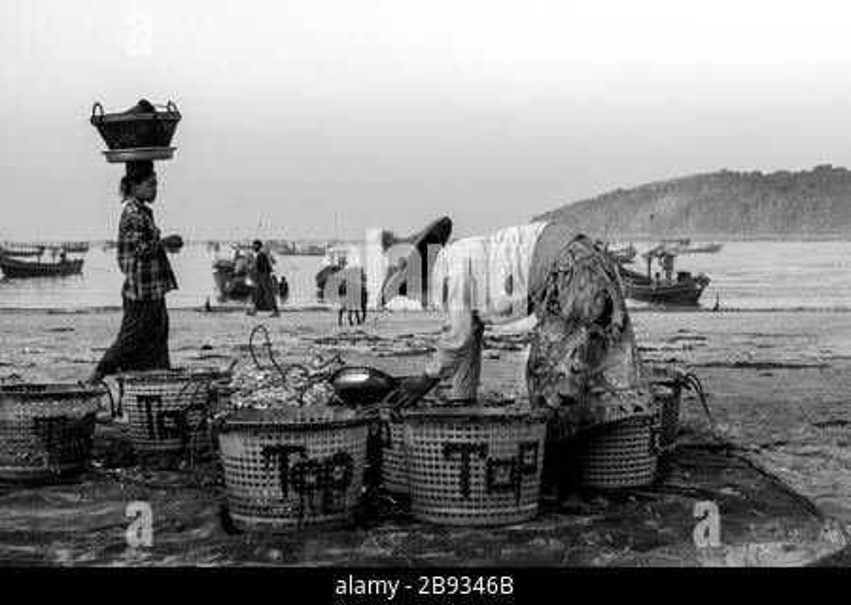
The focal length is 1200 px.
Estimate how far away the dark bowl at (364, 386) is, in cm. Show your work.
Opposite edges: (330, 383), (398, 383)
True size ≈ 32.0 cm
Size in the image = 398 - 330 = 68 px
Depth = focal length × true size / size in the image = 1200 × 32.0 / 68 = 564.7 cm
